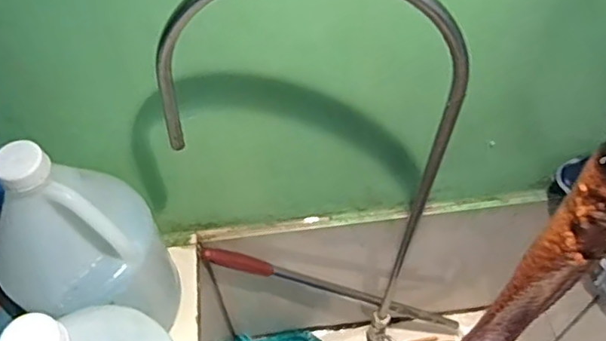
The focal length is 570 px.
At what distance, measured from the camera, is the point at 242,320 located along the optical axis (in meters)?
1.006

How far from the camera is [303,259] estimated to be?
97.4 cm

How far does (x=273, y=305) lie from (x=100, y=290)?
0.541 meters

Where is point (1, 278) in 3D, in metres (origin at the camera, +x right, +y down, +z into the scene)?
(-0.276, 0.099, 0.513)

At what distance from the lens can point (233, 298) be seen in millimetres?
995

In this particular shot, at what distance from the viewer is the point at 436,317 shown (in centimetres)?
97.4

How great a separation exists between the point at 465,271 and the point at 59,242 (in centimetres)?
83.9

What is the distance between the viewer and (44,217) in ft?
1.570

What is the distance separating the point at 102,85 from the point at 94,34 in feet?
0.187

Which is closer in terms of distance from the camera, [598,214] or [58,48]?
[598,214]

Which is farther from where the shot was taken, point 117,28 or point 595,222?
point 117,28

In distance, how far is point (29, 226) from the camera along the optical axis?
47.7 cm

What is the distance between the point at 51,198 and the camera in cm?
46.7

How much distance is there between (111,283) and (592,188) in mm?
404

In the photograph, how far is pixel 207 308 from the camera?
1.019 metres

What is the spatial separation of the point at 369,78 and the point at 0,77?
33.8 cm

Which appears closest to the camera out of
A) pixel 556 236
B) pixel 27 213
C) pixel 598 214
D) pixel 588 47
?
pixel 598 214

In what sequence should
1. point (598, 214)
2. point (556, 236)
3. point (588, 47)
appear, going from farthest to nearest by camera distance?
1. point (588, 47)
2. point (556, 236)
3. point (598, 214)

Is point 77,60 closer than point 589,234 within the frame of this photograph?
No

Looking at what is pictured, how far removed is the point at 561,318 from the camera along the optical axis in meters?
0.983

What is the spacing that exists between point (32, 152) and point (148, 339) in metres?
0.177

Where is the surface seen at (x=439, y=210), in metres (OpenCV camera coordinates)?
(0.181, 0.054, 0.763)

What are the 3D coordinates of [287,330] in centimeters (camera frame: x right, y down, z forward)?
(-2.9, 29.4, 103.0)
